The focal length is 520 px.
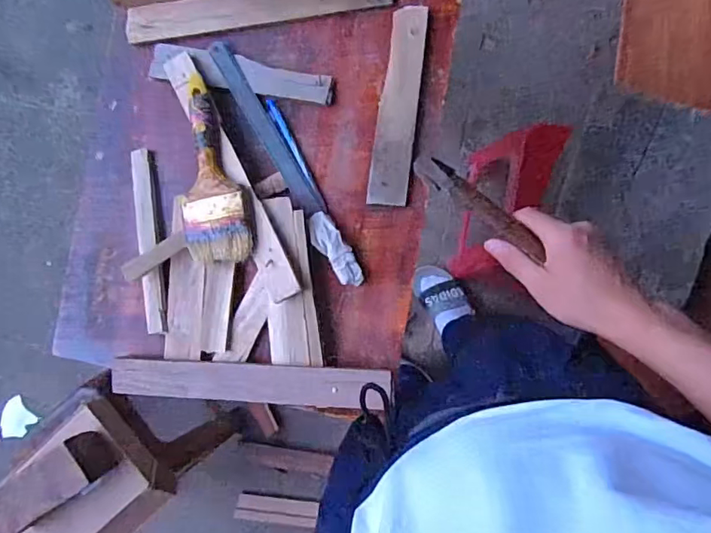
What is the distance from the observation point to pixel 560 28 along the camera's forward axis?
150.7cm

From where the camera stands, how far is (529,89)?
1477 millimetres

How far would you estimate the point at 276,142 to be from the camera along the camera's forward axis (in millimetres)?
572

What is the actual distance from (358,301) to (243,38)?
1.074 ft

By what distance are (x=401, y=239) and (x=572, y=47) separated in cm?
121.8

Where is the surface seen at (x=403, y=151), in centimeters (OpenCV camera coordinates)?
(5.0, -12.3, 56.5)

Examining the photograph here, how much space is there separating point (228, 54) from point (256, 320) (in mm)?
301

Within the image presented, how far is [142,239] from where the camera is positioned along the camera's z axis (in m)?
0.582

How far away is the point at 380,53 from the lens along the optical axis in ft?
1.908

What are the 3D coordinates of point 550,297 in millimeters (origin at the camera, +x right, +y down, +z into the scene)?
(172, 28, 474)

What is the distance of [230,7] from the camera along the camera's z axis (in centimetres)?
58.1

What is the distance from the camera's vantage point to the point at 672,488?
29.9 cm

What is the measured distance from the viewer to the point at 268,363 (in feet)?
1.849

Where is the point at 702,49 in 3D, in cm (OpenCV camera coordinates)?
(71.1, -44.8, 111.7)

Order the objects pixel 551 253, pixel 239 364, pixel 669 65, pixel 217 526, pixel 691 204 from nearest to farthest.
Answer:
pixel 551 253
pixel 239 364
pixel 691 204
pixel 669 65
pixel 217 526

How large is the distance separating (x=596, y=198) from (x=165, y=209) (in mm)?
695

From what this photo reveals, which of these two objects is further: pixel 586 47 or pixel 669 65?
pixel 586 47

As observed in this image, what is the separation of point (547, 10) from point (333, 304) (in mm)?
1308

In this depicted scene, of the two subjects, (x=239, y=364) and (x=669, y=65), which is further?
(x=669, y=65)

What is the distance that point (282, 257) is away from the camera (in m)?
0.540

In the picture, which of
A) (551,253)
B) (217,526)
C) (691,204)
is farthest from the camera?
(217,526)

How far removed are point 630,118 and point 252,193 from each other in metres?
0.669

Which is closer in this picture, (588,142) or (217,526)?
(588,142)
